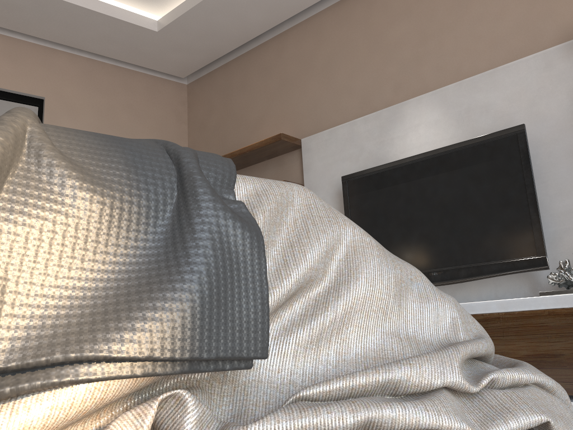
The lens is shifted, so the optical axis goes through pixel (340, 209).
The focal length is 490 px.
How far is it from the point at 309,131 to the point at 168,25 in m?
1.28

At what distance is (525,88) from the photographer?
2.49 meters

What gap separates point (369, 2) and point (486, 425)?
3.18 m

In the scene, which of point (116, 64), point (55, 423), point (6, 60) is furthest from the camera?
point (116, 64)

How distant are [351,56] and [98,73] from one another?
6.79ft

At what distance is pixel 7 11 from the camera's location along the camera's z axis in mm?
3241

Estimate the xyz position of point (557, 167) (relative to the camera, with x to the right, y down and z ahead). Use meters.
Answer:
(1.04, -0.20, 2.35)

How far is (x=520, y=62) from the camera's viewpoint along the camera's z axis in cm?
253

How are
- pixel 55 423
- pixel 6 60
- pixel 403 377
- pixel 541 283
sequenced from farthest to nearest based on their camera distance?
pixel 6 60, pixel 541 283, pixel 403 377, pixel 55 423

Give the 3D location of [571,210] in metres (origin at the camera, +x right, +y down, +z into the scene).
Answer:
(1.08, 0.00, 2.29)

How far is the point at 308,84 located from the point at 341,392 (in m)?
3.20

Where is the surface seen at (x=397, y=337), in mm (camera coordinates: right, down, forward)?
(68, 152, 590)

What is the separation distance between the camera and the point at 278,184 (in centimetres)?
64

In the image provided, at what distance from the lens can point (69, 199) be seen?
1.36ft

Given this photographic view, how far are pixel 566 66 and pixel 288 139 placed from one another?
173 cm

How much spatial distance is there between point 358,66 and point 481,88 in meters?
0.91

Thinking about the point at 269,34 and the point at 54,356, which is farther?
the point at 269,34

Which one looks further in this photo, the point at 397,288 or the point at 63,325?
the point at 397,288

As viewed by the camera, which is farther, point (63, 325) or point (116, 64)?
point (116, 64)

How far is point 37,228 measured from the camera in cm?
39

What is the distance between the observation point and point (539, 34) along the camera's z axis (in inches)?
99.7

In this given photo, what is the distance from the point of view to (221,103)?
13.3ft

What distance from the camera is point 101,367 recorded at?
0.37 m
